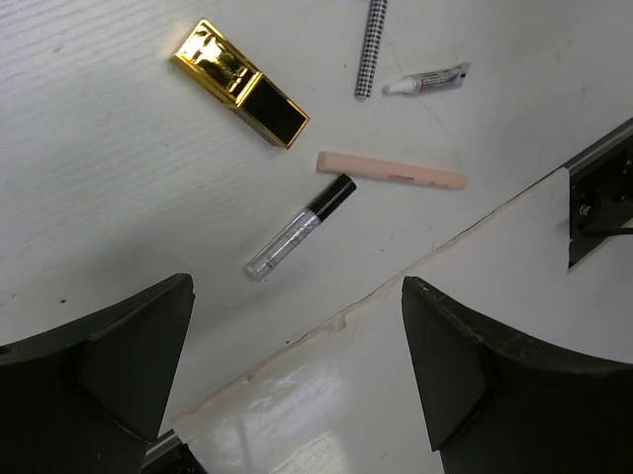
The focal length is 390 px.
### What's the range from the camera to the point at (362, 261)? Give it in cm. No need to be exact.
30 cm

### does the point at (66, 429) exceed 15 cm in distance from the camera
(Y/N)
N

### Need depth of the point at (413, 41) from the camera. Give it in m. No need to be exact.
0.26 m

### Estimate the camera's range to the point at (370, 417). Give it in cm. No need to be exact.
35 cm

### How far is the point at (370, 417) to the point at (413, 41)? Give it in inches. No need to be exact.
12 in

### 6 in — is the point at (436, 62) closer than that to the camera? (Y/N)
N

